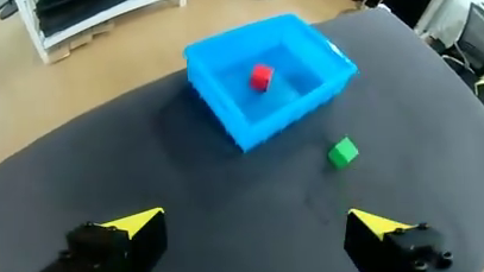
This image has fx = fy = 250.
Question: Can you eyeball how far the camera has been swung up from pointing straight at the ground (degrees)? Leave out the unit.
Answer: 30

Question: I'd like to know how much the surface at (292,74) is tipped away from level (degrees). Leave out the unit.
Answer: 1

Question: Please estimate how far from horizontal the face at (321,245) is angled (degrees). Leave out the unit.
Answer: 0

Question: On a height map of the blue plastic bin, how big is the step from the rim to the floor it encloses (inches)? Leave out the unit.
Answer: 3

